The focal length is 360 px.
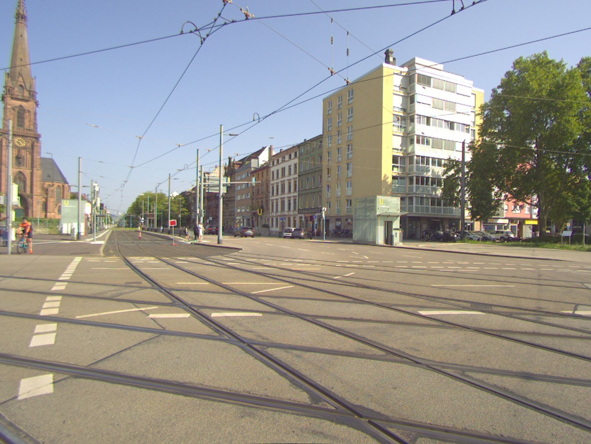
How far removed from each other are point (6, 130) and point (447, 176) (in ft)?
142

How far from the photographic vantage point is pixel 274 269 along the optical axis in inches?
468

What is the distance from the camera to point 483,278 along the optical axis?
10.5 metres

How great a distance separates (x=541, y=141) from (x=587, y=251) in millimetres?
17230

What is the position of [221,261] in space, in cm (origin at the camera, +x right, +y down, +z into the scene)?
(-288, 149, 1415)

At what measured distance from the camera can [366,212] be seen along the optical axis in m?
33.6

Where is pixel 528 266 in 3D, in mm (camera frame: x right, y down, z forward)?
(8708, 1587, 13674)

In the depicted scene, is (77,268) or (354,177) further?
(354,177)

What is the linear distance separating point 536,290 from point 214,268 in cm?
893

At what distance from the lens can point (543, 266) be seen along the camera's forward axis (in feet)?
45.5

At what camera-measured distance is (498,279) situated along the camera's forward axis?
34.0ft

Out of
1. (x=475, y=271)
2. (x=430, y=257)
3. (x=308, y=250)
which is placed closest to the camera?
(x=475, y=271)

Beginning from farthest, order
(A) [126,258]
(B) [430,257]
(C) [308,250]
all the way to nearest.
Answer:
(C) [308,250], (B) [430,257], (A) [126,258]

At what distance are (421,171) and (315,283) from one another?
150ft

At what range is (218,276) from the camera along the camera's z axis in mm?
10113

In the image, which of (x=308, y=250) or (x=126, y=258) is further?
(x=308, y=250)

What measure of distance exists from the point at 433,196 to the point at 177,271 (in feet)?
155

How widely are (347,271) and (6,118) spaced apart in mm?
23995

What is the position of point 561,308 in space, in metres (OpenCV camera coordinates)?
(5.06, 1.57, 6.95)

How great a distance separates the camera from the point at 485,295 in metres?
7.94

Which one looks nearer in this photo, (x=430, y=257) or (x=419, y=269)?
(x=419, y=269)

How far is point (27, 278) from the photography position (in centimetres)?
927

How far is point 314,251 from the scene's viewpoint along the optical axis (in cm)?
2010
